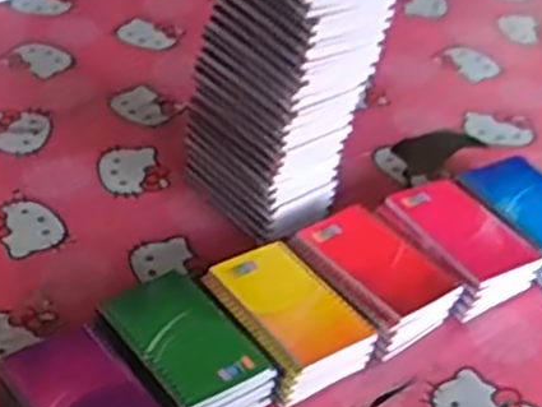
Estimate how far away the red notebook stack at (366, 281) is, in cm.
83.1
